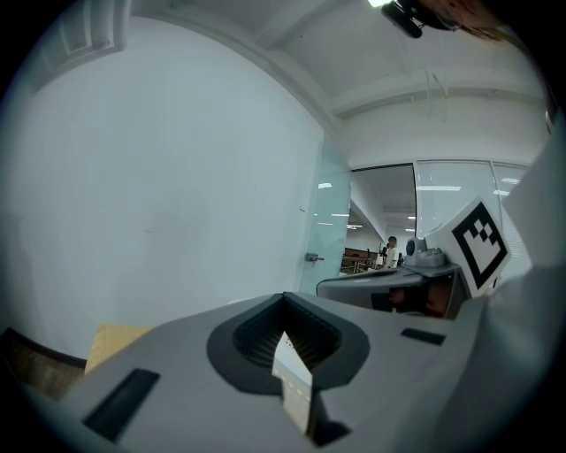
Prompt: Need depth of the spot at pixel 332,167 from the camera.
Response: 140.4cm

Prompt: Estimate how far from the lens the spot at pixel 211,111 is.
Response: 59.4cm

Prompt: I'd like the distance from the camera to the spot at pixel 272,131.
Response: 90.6cm

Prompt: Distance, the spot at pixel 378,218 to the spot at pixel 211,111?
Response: 481.1cm

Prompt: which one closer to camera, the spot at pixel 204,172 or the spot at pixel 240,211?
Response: the spot at pixel 204,172

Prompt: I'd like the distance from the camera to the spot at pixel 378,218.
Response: 380.6cm

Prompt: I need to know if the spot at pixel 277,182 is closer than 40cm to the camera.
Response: no

